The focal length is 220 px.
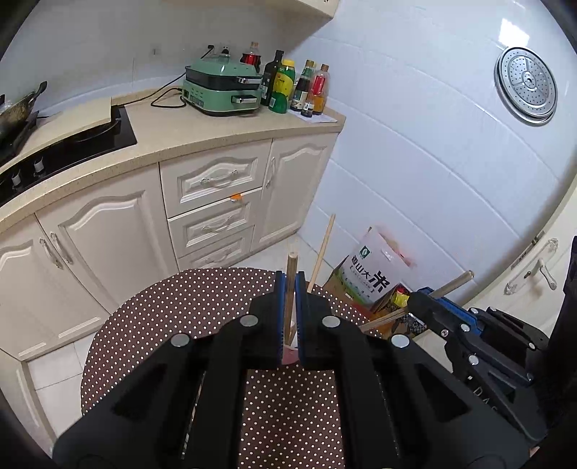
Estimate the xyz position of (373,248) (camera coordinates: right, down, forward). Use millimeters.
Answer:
(351, 108, 890)

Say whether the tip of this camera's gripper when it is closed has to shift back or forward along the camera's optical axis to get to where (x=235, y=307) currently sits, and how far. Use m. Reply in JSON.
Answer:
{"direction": "forward", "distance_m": 0.216}

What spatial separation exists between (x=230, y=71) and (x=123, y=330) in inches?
29.81

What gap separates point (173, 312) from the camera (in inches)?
12.04

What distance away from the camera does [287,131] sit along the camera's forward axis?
761 mm

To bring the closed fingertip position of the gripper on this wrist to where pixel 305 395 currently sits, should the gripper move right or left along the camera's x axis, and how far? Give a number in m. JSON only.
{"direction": "right", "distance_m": 0.024}

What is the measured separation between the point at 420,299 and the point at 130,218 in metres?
0.69

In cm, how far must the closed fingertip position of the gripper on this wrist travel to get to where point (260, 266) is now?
113.4

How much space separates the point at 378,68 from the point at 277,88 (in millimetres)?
439

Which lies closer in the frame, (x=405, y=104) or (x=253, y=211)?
(x=405, y=104)

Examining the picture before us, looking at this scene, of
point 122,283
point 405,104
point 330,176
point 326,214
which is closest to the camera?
point 122,283

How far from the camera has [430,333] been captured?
704mm

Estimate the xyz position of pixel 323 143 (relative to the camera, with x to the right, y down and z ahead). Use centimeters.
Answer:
(15.5, -36.0, 96.8)

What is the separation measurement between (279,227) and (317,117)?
615 millimetres

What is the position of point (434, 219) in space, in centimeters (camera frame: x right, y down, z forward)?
(60.9, -1.3, 79.7)

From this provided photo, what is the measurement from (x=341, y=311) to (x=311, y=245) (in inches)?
40.86

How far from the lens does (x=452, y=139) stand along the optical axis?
0.63m

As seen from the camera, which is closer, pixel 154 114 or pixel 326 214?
pixel 154 114

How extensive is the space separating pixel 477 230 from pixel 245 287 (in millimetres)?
881

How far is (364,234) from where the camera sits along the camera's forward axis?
1.10m

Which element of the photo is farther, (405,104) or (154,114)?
(405,104)

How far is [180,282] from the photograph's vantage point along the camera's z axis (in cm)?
34.8

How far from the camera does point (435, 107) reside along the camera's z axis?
631mm

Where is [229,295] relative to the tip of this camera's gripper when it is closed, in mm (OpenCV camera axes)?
(-104, 90, 229)

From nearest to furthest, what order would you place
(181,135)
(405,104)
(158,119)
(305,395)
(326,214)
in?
(305,395), (181,135), (158,119), (405,104), (326,214)

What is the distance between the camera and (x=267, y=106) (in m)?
0.87

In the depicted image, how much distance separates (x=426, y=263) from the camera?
0.88 meters
